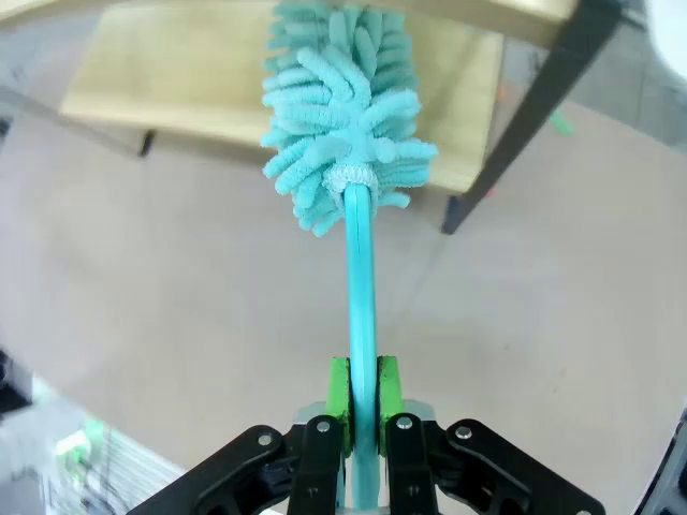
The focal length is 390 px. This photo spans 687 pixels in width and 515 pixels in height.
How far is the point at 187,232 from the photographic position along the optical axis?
0.445 m

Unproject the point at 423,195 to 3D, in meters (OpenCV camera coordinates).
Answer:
(0.088, -0.076, 0.406)

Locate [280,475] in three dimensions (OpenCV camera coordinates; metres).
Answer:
(-0.017, 0.058, 0.096)

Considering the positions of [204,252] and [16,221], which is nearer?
[204,252]

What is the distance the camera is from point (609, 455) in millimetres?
358

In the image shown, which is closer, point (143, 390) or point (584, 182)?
point (584, 182)

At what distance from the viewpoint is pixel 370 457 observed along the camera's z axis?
126 millimetres

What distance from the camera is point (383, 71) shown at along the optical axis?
0.508 feet

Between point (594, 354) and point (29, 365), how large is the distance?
830 millimetres

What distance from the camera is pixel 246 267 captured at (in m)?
0.433

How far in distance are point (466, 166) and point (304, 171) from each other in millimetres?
143

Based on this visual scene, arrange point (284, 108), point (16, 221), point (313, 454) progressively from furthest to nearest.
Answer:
point (16, 221), point (284, 108), point (313, 454)

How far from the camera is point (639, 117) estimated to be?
844 mm

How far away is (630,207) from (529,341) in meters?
0.208

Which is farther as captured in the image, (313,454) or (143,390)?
(143,390)

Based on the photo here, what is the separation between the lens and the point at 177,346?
0.444m

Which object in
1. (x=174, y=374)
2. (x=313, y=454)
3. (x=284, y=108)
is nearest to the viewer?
(x=313, y=454)

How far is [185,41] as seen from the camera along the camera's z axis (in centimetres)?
28.1

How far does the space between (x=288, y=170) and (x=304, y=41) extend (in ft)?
0.210

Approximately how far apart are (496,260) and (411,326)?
0.116 metres

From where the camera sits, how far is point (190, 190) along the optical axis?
0.447 m

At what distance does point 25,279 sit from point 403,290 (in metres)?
0.598

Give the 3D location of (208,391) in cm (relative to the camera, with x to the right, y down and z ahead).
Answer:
(-16.1, 15.2, 43.6)
